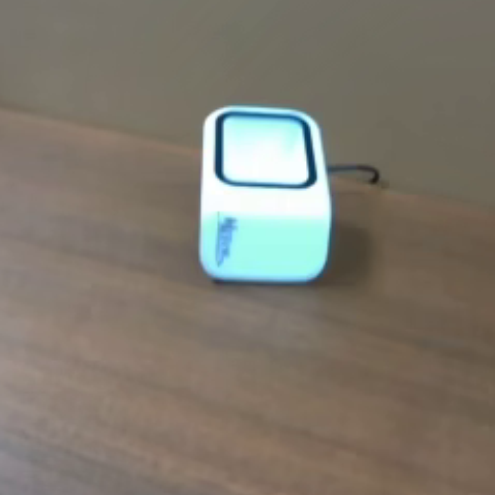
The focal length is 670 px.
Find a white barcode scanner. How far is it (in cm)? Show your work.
Location: (264, 226)
Edges: (201, 192), (329, 197)
Apparent span = √((329 - 201)² + (197 - 192)²) = 128 px
Real span ≈ 8.8 cm
Depth = focal length × real span / apparent span = 670 × 8.8 / 128 = 46.1 cm
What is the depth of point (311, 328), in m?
0.430
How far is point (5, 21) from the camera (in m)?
0.698
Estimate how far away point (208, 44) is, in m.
0.640
